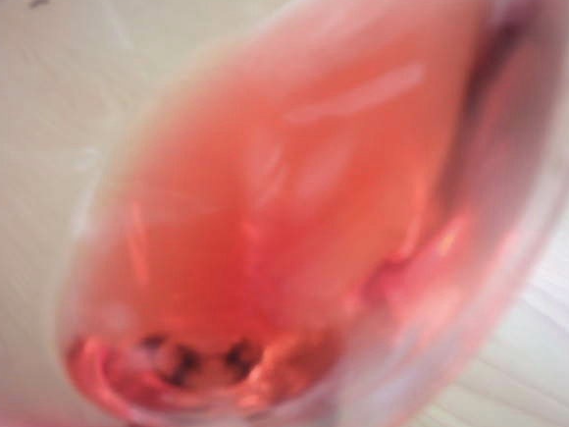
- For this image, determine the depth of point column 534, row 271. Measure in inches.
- 8.7 in
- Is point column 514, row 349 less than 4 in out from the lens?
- nope
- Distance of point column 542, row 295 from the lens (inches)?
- 8.5 in
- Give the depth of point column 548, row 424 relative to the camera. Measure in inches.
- 7.4 in
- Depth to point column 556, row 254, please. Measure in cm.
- 22.3 cm
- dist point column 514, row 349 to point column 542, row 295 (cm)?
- 3.1 cm
